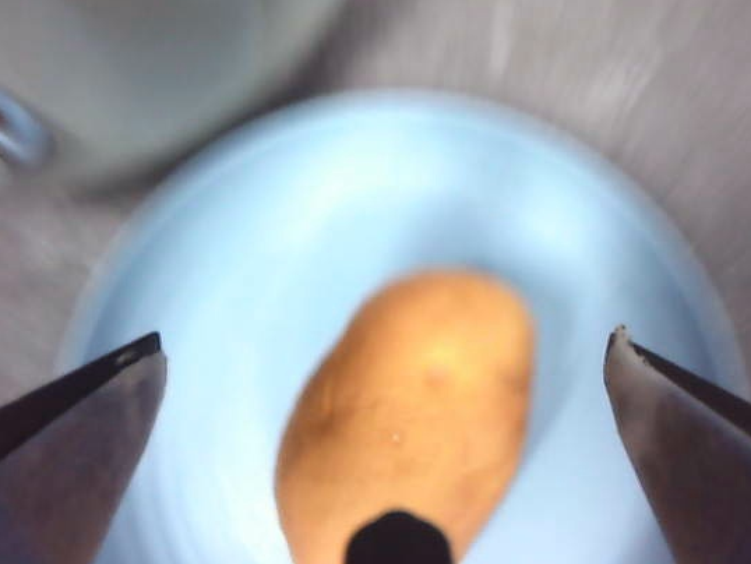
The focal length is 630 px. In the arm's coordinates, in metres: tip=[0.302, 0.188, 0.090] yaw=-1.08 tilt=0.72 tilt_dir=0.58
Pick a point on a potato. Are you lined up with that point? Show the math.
Potato: at (409, 418)
Going straight down, the gripper lands at: (392, 362)
Gap right in the picture ≈ 0.004 m
Gap up in the picture ≈ -0.012 m
Picture right, in the arm's axes = (cos(yaw), sin(yaw)) = (cos(-1.08), sin(-1.08)) = (0.471, -0.882)
Picture up, in the arm's axes = (-sin(yaw), cos(yaw)) = (0.882, 0.471)
Move = gap right × picture right + gap up × picture up = 0.004 × (0.471, -0.882) + (-0.012) × (0.882, 0.471) = (-0.009, -0.009) m
Target = tip + move = (0.302, 0.188) + (-0.009, -0.009) = (0.293, 0.179) m
Distance to move = √((-0.009)² + (-0.009)²) = 0.013 m
Lined up (within 0.02 m)? 0.013 < 0.02, so yes
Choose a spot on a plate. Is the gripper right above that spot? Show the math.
Plate: at (341, 194)
Going straight down, the gripper lands at: (392, 362)
Gap right in the picture ≈ -0.022 m
Gap up in the picture ≈ 0.064 m
Picture right, in the arm's axes = (cos(yaw), sin(yaw)) = (cos(-1.08), sin(-1.08)) = (0.471, -0.882)
Picture up, in the arm's axes = (-sin(yaw), cos(yaw)) = (0.882, 0.471)
Move = gap right × picture right + gap up × picture up = -0.022 × (0.471, -0.882) + 0.064 × (0.882, 0.471) = (0.046, 0.050) m
Target = tip + move = (0.302, 0.188) + (0.046, 0.050) = (0.348, 0.238) m
Distance to move = √(0.046² + 0.050²) = 0.068 m
Lined up (within 0.02 m)? 0.068 ≥ 0.02, so no
